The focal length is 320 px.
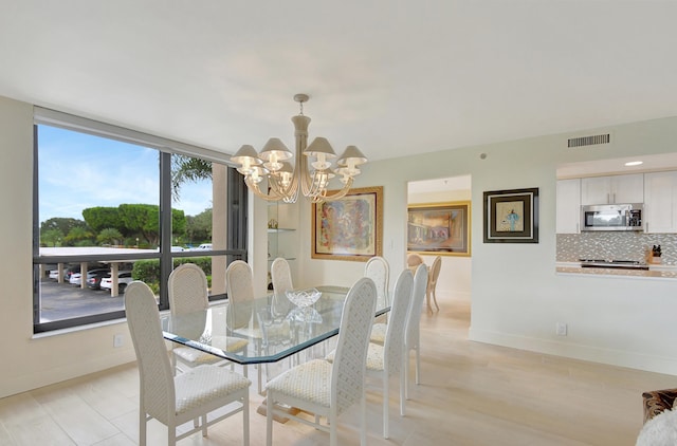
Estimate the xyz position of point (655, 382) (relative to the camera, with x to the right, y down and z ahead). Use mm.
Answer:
(2739, 1377, 2727)

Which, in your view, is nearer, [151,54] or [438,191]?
[151,54]

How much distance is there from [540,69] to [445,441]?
2433 millimetres

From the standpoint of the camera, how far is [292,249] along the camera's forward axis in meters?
5.35

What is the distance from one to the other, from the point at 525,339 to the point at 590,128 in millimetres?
2328

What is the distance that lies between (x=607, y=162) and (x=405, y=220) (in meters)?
2.25

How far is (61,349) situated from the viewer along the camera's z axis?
2742mm

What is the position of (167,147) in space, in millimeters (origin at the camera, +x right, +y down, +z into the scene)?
(-1900, -841, 3508)

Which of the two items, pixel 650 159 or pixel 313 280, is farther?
pixel 313 280

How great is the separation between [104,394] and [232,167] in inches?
114

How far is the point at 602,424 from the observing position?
211 cm

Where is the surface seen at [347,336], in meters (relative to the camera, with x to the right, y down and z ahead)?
(0.05, 0.58, 1.61)

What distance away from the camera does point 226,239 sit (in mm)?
4391

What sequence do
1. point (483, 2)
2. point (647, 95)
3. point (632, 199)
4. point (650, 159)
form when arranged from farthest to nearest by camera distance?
1. point (632, 199)
2. point (650, 159)
3. point (647, 95)
4. point (483, 2)

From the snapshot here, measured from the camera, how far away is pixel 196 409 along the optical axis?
5.17ft

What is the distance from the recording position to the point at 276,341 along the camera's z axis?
187 cm

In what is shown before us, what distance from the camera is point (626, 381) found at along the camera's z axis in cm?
275

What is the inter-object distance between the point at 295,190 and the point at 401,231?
2267mm

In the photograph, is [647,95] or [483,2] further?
[647,95]

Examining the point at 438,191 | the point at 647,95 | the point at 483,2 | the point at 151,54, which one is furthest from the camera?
the point at 438,191

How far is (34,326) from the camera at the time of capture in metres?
2.72

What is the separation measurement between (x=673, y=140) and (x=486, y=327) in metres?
2.53

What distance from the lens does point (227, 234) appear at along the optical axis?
4.41 metres
